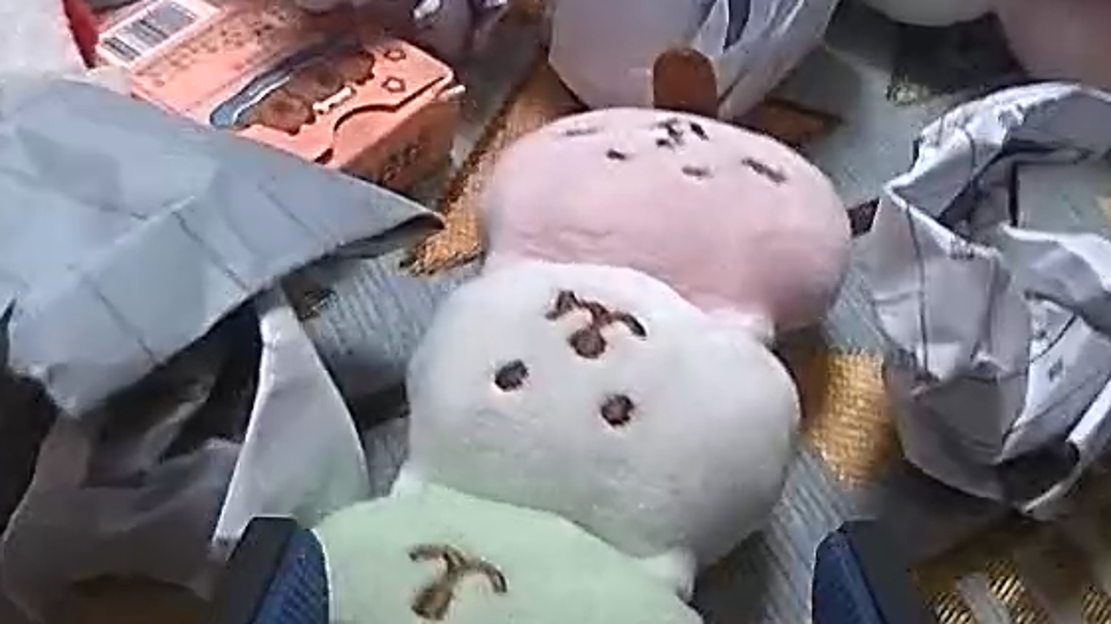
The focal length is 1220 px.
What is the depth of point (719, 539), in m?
0.139
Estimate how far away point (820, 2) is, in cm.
19.7
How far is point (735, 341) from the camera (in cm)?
14.7
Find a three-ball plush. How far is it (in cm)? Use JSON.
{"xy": [559, 478], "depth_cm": 13.5}
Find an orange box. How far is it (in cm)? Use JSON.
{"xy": [300, 84], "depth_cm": 18.6}
